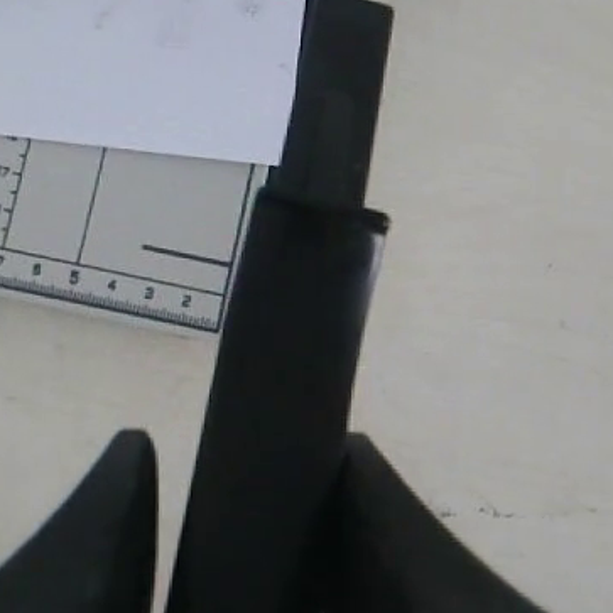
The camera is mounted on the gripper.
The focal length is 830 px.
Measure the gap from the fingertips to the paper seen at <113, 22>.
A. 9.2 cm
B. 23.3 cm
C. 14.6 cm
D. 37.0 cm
C.
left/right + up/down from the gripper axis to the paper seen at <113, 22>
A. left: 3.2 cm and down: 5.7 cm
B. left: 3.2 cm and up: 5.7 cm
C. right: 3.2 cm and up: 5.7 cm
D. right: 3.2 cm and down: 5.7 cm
B.
